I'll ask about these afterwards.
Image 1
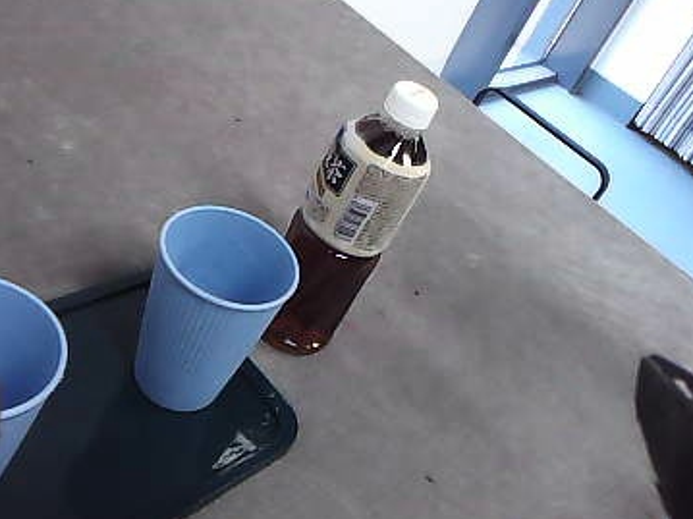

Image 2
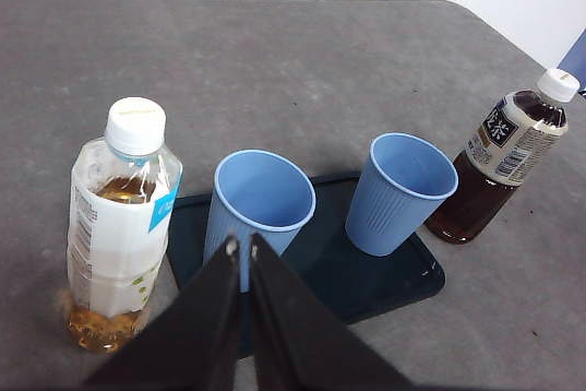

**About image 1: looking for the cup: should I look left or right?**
Left.

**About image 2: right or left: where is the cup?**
Right.

